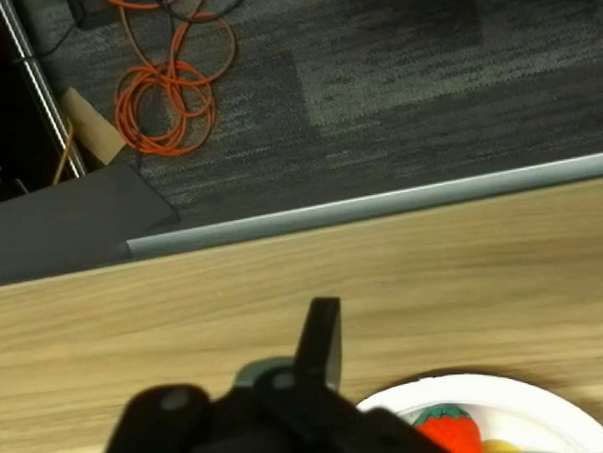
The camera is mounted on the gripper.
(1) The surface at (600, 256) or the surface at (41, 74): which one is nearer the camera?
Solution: the surface at (600, 256)
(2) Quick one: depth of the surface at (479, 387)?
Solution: 34cm
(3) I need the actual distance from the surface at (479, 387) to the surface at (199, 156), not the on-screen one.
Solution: 127cm
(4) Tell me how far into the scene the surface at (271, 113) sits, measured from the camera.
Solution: 146cm
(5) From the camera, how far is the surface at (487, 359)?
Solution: 35cm
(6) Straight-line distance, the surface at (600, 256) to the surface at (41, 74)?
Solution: 143cm
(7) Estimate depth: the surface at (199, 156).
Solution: 154cm
